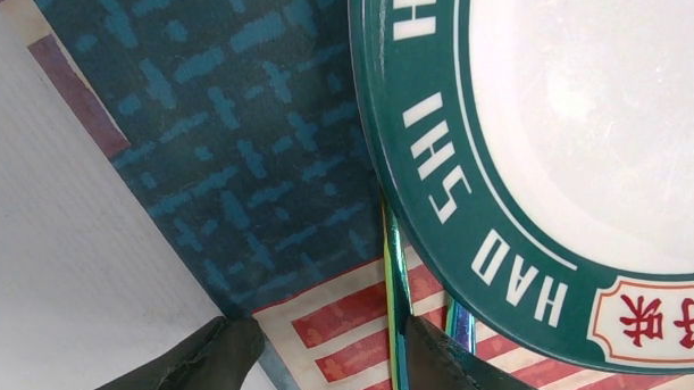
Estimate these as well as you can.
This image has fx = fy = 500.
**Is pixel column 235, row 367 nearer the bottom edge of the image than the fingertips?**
Yep.

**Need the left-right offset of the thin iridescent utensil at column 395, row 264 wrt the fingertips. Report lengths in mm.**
Right 21 millimetres.

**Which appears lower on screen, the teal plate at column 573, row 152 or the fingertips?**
The fingertips.

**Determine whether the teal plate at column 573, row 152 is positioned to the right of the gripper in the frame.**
Yep.

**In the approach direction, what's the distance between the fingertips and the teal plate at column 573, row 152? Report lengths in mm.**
20 millimetres.

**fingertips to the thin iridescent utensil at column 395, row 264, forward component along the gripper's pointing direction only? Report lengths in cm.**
1.0 centimetres.

